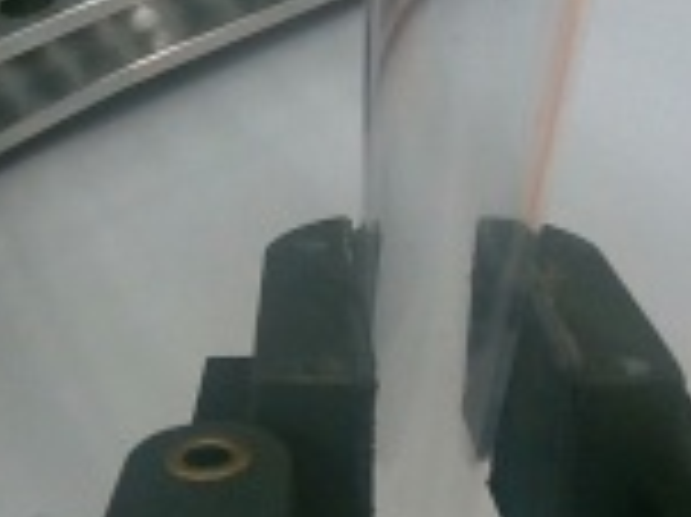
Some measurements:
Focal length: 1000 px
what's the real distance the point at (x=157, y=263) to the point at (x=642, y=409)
21.8 centimetres
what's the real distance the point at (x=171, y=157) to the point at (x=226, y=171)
2.1 centimetres
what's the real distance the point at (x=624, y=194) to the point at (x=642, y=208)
0.7 centimetres
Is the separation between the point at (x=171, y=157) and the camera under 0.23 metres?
no
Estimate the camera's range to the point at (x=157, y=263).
28.0 centimetres
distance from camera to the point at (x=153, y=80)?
34.3 centimetres
